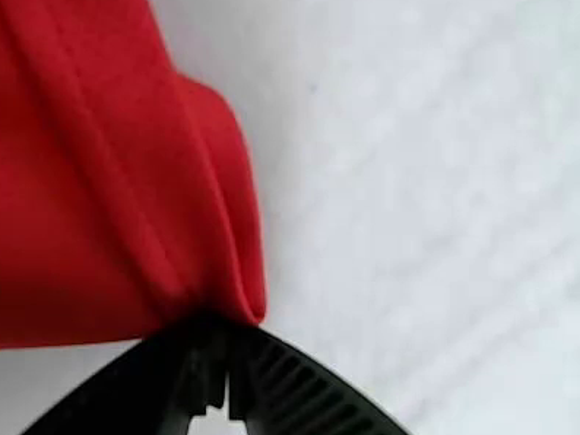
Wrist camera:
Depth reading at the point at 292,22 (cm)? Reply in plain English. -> In camera coordinates, the point at 292,22 has a depth of 14.3 cm.
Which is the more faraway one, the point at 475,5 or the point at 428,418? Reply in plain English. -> Between the point at 475,5 and the point at 428,418, the more distant from the lens is the point at 428,418.
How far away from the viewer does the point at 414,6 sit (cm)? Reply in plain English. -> The distance between the lens and the point at 414,6 is 14.7 cm.
